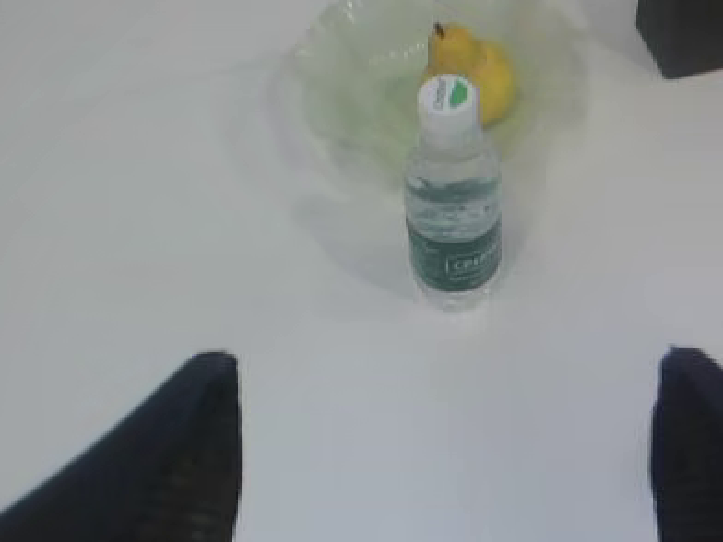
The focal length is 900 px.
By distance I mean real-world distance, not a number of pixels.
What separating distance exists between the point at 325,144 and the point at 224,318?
0.162 m

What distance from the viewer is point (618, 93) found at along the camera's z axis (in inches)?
27.32

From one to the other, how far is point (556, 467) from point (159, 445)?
47.7cm

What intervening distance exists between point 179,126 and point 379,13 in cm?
18.7

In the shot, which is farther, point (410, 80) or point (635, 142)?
point (410, 80)

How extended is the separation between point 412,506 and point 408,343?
0.342ft

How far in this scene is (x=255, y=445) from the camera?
22.70 inches

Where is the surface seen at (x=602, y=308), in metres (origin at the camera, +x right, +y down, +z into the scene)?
(0.158, 0.025, 0.593)

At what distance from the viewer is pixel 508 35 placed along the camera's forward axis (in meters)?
0.713

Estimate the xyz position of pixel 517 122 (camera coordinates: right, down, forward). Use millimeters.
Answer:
(119, -113, 679)

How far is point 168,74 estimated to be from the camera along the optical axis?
768mm

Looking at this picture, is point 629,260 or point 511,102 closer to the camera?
point 629,260

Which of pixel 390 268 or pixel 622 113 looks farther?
pixel 622 113

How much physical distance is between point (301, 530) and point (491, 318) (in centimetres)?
17.6

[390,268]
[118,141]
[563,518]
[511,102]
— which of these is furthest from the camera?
[118,141]

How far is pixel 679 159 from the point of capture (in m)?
0.651

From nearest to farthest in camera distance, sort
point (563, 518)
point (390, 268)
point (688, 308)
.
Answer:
point (563, 518) → point (688, 308) → point (390, 268)

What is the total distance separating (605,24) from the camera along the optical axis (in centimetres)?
73.6

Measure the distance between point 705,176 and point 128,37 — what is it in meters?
0.501

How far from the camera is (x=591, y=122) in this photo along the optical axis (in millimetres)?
681

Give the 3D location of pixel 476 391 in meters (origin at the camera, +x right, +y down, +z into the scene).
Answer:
(0.072, 0.075, 0.574)

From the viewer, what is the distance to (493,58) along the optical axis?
0.655 meters

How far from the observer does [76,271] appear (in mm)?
667
